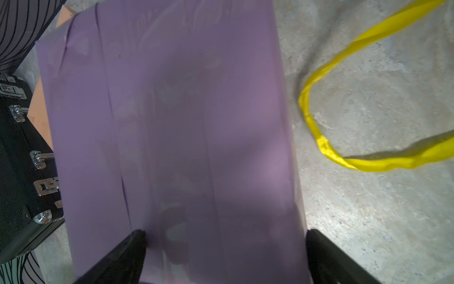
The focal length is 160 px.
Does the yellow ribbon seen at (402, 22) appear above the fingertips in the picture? yes
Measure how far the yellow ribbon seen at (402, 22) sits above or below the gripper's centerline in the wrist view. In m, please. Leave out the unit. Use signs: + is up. 0.117
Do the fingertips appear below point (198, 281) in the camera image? no
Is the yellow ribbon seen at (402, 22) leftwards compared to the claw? no
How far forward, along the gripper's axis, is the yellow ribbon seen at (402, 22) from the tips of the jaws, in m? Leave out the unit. 0.121
